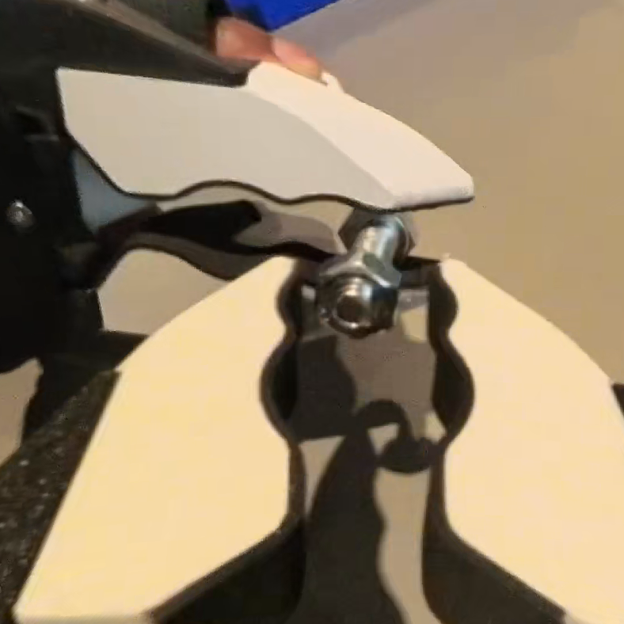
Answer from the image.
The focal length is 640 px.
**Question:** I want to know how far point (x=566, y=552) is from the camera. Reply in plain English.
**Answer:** Measured from the camera, point (x=566, y=552) is 66 millimetres away.

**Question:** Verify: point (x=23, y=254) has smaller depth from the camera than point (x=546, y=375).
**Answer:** no

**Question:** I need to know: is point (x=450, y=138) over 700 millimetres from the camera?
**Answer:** no

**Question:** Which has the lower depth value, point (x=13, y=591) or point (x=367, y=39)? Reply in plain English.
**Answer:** For point (x=13, y=591) versus point (x=367, y=39), closer to the camera is point (x=13, y=591).

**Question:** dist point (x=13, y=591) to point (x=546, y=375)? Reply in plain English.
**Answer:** In the real scene, point (x=13, y=591) and point (x=546, y=375) are separated by 70 millimetres, point to point.

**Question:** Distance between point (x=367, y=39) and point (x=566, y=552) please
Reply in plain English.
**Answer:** Measured point to point, point (x=367, y=39) and point (x=566, y=552) are 398 millimetres apart.

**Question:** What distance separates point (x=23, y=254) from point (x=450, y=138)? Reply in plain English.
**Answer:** A string stretched from point (x=23, y=254) to point (x=450, y=138) would measure 209 millimetres.

